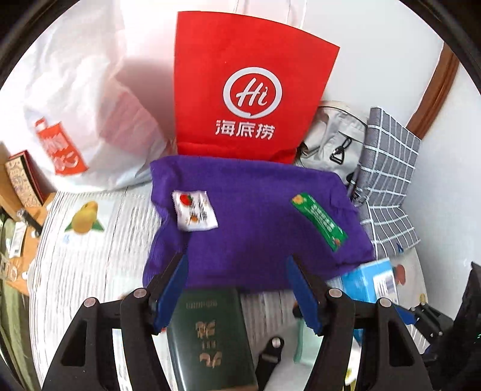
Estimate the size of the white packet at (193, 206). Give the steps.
Real size ≈ 6.3 cm
Endpoints: (191, 191), (198, 231)
Apparent size = √((198 - 191)² + (231 - 191)²) = 41 px
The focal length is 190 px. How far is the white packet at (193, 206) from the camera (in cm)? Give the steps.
Depth = focal length · real size / apparent size = 190 · 6.3 / 41 = 29.2 cm
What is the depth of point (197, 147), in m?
0.306
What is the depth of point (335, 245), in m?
0.289
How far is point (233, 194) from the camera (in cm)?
31.2
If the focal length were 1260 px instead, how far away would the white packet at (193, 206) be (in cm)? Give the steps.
Depth = focal length · real size / apparent size = 1260 · 6.3 / 41 = 193.6 cm
